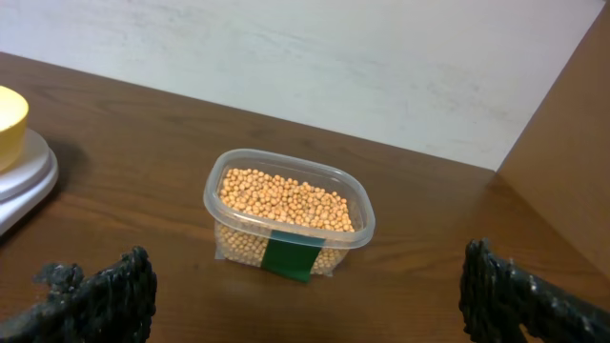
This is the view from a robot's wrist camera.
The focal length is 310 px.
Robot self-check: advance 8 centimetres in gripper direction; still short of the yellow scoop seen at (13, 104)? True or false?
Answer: True.
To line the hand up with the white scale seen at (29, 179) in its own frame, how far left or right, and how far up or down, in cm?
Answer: 23 centimetres to the left / 4 centimetres down.
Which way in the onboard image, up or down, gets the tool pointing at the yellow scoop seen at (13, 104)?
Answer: Up.
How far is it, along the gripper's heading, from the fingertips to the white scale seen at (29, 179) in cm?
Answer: ~16 centimetres.
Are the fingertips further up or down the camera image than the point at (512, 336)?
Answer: Up.
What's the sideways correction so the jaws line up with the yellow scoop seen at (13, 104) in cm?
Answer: 26 centimetres to the left.
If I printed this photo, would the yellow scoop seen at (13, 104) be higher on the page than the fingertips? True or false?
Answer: True.
